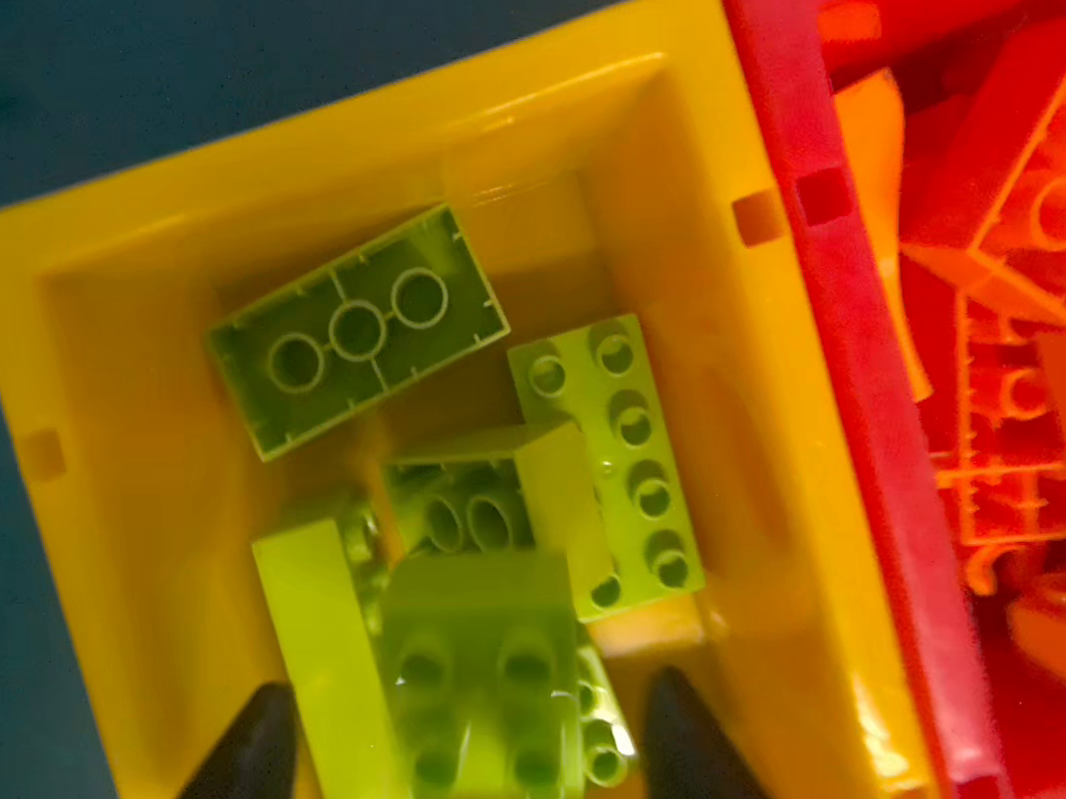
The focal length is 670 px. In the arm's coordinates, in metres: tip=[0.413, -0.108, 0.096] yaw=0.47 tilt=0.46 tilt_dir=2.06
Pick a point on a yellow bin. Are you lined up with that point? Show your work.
Yellow bin: pixel (581, 174)
Where the gripper would land: (456, 631)
Offset right in the picture ~ 0.033 m
Offset up in the picture ~ 0.083 m
Picture right, in the arm's axes = (cos(yaw), sin(yaw)) = (cos(0.47), sin(0.47)) = (0.892, 0.453)
Picture up, in the arm's axes = (-sin(yaw), cos(yaw)) = (-0.453, 0.892)
Move = offset right * picture right + offset up * picture up = 0.033 * (0.892, 0.453) + 0.083 * (-0.453, 0.892) = (-0.008, 0.089) m
Goal = tip + move = (0.413, -0.108) + (-0.008, 0.089) = (0.405, -0.019) m
Distance to move = sqrt((-0.008)**2 + 0.089**2) = 0.089 m
Lined up (within 0.02 m)? 0.089 >= 0.02, so no
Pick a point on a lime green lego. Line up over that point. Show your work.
Lime green lego: pixel (375, 320)
Where the gripper would land: (456, 631)
Offset right in the picture ~ -0.018 m
Offset up in the picture ~ 0.048 m
Picture right, in the arm's axes = (cos(yaw), sin(yaw)) = (cos(0.47), sin(0.47)) = (0.892, 0.453)
Picture up, in the arm's axes = (-sin(yaw), cos(yaw)) = (-0.453, 0.892)
Move = offset right * picture right + offset up * picture up = -0.018 * (0.892, 0.453) + 0.048 * (-0.453, 0.892) = (-0.038, 0.035) m
Goal = tip + move = (0.413, -0.108) + (-0.038, 0.035) = (0.375, -0.073) m
Distance to move = sqrt((-0.038)**2 + 0.035**2) = 0.052 m
Lined up already (within 0.02 m)? 0.052 >= 0.02, so no
